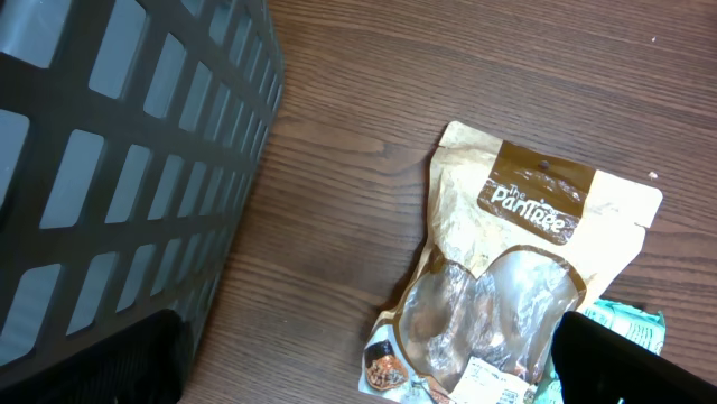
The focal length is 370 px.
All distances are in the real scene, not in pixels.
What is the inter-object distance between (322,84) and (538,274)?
0.739 ft

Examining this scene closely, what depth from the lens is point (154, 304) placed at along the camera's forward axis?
0.610ft

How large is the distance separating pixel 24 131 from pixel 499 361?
0.286 m

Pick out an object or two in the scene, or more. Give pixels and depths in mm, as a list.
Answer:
- snack pouch (505,293): 261 mm

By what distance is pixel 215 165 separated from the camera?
0.209m

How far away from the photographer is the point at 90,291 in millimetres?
132

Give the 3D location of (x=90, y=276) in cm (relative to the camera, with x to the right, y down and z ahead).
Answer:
(-9.7, 2.6, 12.9)

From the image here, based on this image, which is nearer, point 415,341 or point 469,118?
point 415,341

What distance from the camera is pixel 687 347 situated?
0.288m

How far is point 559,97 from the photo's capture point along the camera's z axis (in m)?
0.298

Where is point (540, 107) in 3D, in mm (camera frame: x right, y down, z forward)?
(149, -79, 298)

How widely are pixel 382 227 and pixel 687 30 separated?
29.7 centimetres

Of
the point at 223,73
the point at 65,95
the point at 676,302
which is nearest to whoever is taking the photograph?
the point at 65,95

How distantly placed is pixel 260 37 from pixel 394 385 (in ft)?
0.851

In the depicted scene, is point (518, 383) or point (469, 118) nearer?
point (518, 383)

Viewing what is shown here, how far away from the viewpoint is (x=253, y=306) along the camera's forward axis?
0.998 feet

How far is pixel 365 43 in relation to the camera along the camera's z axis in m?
0.306

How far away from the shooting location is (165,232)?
17.4 centimetres
